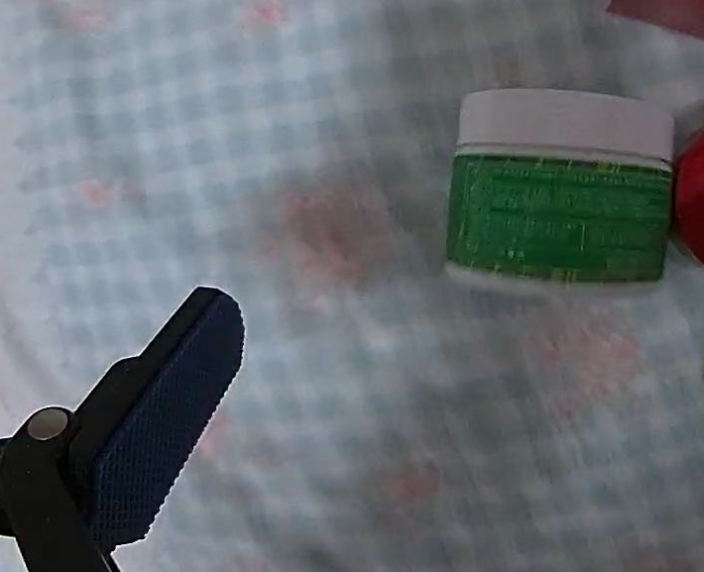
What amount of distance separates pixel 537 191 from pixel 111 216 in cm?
17.2

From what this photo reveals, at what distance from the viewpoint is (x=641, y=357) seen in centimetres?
20.1

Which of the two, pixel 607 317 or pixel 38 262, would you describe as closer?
pixel 607 317

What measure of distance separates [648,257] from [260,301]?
0.138 m

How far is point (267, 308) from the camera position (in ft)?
0.748

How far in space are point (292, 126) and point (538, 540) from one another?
0.185 m

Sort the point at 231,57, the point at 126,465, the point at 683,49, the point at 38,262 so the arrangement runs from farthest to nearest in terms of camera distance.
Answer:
the point at 38,262 → the point at 231,57 → the point at 683,49 → the point at 126,465

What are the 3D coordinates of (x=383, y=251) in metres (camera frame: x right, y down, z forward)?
(0.011, -0.012, 0.215)

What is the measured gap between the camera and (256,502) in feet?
0.800

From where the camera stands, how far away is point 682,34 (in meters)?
0.178

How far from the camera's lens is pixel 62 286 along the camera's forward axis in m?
0.250

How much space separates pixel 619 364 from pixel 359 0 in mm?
162

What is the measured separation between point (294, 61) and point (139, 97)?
6.9 centimetres

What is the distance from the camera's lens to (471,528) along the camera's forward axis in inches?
8.89

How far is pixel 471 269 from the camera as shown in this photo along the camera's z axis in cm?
16.8

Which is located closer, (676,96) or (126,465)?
(126,465)

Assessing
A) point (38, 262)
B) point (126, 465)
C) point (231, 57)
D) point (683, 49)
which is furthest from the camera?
point (38, 262)

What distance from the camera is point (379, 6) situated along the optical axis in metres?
0.201

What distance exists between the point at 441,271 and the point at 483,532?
107 millimetres

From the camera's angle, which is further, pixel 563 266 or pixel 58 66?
pixel 58 66

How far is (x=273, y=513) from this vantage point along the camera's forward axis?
0.797ft

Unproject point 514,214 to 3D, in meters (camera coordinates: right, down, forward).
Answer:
(0.043, -0.019, 0.157)

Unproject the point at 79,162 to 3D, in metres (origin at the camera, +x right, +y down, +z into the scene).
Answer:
(-0.118, -0.044, 0.239)
